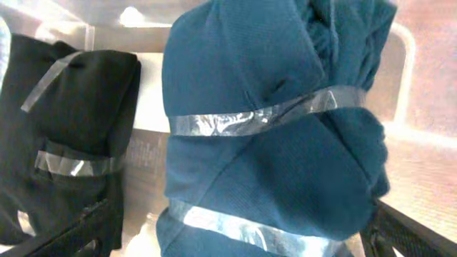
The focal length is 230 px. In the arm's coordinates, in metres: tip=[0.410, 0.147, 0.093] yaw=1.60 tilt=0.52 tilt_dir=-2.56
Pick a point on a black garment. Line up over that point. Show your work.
Black garment: at (72, 121)
Going straight down, the gripper lands at: (240, 196)
Gap right in the image: about -0.135 m
Gap up in the image: about 0.039 m
Image right, in the arm's axes = (cos(yaw), sin(yaw)) = (cos(1.60), sin(1.60)) = (-0.029, 1.000)
Image up, in the arm's axes = (-sin(yaw), cos(yaw)) = (-1.000, -0.029)
Move = gap right * image right + gap up * image up = -0.135 * (-0.029, 1.000) + 0.039 * (-1.000, -0.029) = (-0.035, -0.136) m
New position = tip + move = (0.410, 0.147) + (-0.035, -0.136) = (0.375, 0.011) m
Distance to move = sqrt((-0.035)^2 + (-0.136)^2) = 0.140 m
Already lined up (within 0.02 m)? 0.140 >= 0.02, so no
